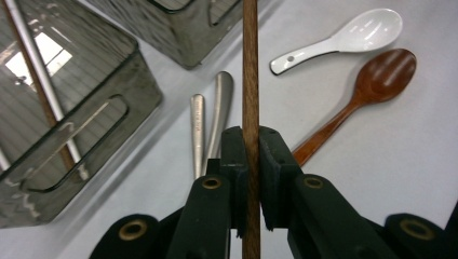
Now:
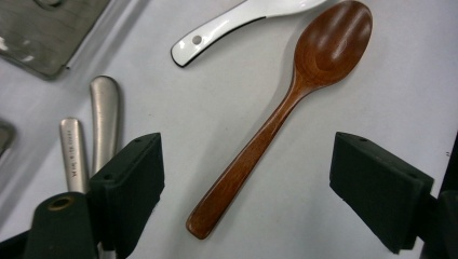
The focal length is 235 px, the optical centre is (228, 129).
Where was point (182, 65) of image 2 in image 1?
[276, 73]
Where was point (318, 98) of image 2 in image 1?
[369, 111]
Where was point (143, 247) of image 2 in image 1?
hidden
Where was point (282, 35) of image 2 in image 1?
[348, 65]
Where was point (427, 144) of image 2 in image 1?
[453, 158]
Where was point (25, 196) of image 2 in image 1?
[163, 138]
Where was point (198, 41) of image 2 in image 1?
[291, 60]
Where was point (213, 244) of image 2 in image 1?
hidden
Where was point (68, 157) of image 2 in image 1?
[195, 118]
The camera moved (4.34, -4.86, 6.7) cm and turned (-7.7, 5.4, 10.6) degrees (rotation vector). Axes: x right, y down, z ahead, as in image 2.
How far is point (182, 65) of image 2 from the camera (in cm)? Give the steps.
In image 1: (276, 73)
Lens distortion: small
With the camera's turn undone = (276, 73) rotated by (7.7, -5.4, -10.6) degrees = (241, 33)
Parallax in x = 241 - 182 = 59 px
Pixels from centre = 241 - 228 = 13 px
Depth = (focal length * move right - pixels from centre * move ahead) / parallax = (235 * 4.34 - 13 * 6.7) / 59 = (1019.9 - 87.1) / 59 = 932.8 / 59 = 15.8 cm
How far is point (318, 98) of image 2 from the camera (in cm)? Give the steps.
In image 1: (369, 111)
Lens distortion: small
With the camera's turn undone = (369, 111) rotated by (7.7, -5.4, -10.6) degrees = (335, 57)
Parallax in y = 57 - 98 = -41 px
Pixels from centre = 57 - 129 = -72 px
Depth = (focal length * move down - pixels from centre * move ahead) / parallax = (235 * (-4.86) - (-72) * 6.7) / (-41) = (-1142.1 - (-482.4)) / (-41) = -659.7 / (-41) = 16.1 cm
